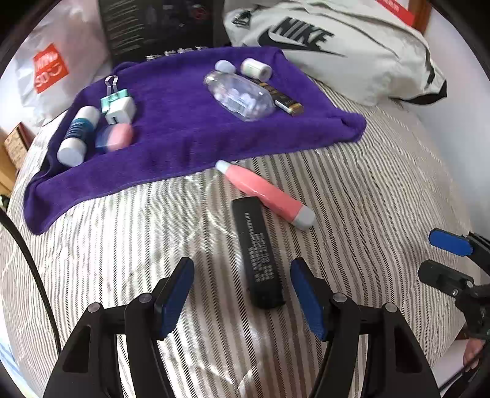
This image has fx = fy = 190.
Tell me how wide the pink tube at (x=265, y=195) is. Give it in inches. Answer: 0.6 inches
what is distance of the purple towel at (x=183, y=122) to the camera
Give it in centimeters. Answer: 17.3 centimeters
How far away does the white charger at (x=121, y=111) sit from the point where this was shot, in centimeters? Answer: 15.1 centimeters
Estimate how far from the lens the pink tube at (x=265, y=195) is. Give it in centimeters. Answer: 13.8 centimeters
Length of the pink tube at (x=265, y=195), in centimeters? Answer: 9.0 centimeters
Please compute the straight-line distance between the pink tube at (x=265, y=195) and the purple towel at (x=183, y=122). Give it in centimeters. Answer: 11.8 centimeters
